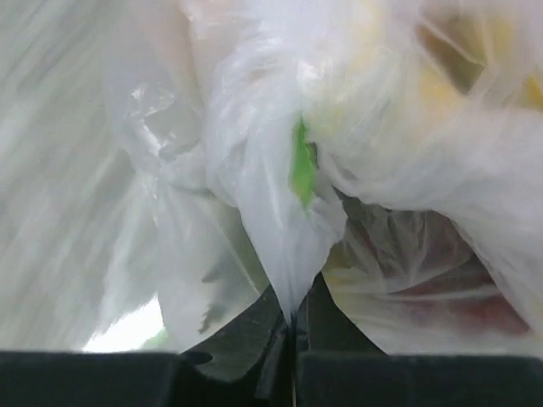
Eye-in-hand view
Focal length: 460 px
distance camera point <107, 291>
261 mm
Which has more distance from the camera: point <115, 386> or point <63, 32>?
point <63, 32>
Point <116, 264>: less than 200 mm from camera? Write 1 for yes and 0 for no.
0
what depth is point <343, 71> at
193 mm
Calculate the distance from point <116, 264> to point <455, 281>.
181 mm
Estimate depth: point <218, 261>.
249 mm
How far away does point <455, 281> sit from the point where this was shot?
221 mm
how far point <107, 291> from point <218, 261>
66 mm
